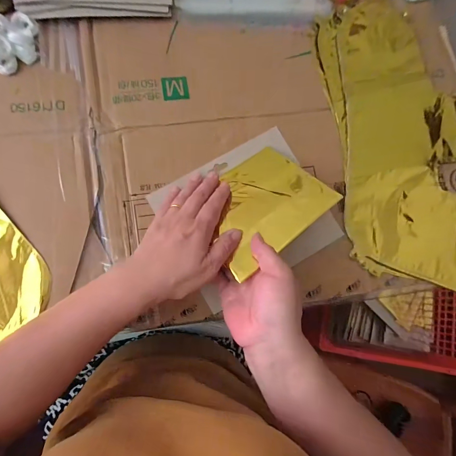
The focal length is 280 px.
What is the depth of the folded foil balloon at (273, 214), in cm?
30.8
